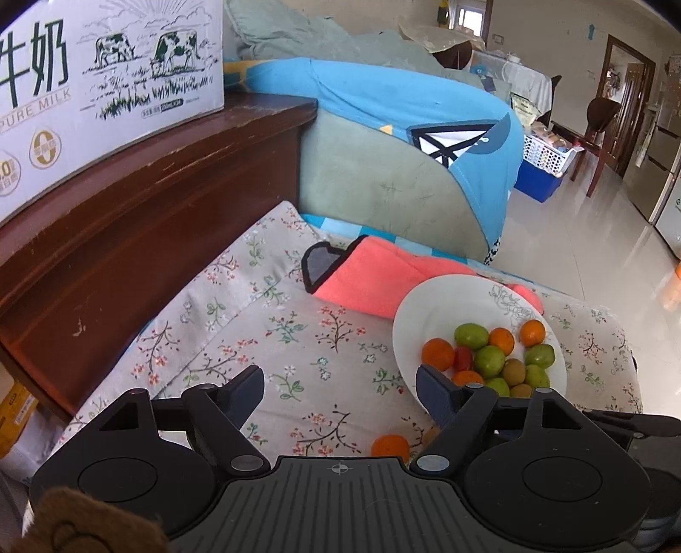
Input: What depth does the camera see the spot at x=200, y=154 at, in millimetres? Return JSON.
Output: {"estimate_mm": 242}
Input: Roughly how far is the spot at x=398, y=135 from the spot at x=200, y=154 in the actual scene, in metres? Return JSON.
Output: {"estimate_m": 0.255}
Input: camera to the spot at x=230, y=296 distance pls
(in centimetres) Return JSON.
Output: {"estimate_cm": 32.6}
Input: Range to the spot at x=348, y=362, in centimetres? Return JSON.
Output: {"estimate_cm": 29.0}
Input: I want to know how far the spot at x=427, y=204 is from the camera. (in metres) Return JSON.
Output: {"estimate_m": 0.425}
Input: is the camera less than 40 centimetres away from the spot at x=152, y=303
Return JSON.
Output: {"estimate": true}
